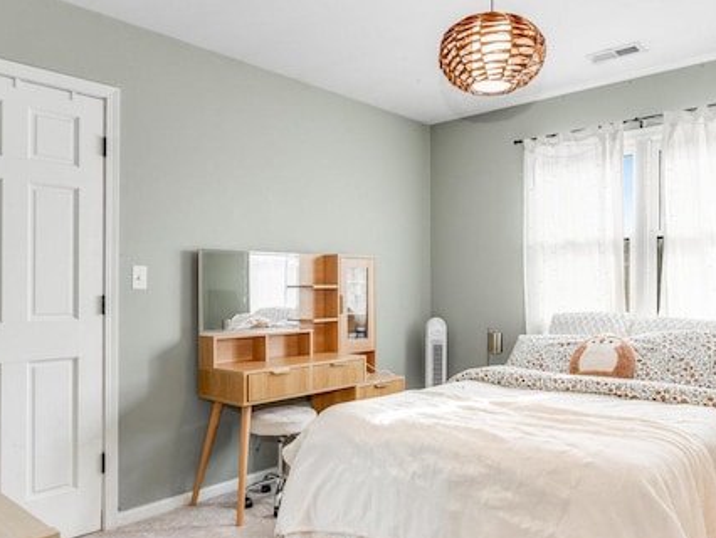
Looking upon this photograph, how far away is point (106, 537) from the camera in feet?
10.2

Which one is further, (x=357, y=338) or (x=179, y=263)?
(x=357, y=338)

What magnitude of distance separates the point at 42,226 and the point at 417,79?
2.44 meters

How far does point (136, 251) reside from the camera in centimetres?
336

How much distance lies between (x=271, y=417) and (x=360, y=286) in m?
1.33

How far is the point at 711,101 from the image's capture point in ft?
11.7

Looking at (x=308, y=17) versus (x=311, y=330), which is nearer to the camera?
(x=308, y=17)

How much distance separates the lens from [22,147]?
296 cm

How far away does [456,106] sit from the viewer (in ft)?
15.3

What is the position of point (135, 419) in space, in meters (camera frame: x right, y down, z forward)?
(-1.17, 0.80, 3.33)

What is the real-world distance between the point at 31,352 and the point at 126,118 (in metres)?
1.28

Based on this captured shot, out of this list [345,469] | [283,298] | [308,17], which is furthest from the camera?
[283,298]

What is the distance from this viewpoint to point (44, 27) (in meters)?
3.04

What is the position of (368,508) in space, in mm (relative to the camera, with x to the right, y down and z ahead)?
(46, 907, 2298)

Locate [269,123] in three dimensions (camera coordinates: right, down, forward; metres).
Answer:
(-0.56, -0.95, 4.00)

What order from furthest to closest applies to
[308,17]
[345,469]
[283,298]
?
[283,298]
[308,17]
[345,469]

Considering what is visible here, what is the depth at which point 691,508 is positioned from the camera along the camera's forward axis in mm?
1870

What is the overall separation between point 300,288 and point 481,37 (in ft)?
7.20

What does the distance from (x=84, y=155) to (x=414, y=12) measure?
182 centimetres

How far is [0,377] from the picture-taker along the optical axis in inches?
114

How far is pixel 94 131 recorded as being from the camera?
3.21m

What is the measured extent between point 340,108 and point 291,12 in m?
1.34
